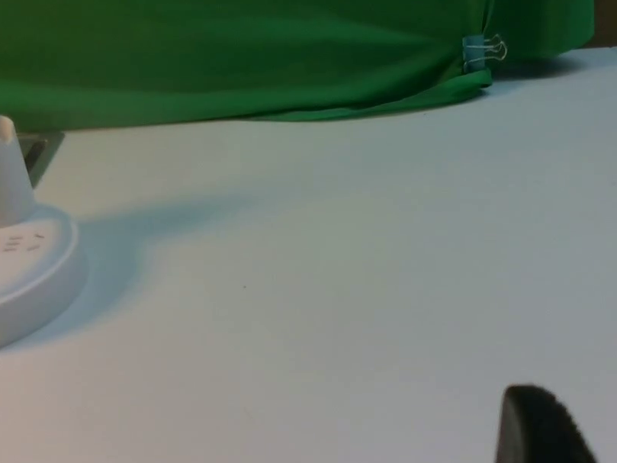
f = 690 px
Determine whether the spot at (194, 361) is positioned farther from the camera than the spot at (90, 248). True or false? False.
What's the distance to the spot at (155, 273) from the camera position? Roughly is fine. 431 mm or so.
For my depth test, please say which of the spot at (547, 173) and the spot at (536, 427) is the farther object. the spot at (547, 173)
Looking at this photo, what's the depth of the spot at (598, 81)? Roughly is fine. I'd estimate 646 mm.
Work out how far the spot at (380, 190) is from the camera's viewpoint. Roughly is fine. Somewhere near 499 mm.
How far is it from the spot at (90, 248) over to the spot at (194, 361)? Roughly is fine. Around 144 mm.
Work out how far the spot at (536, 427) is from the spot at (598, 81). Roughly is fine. 626 mm or so.
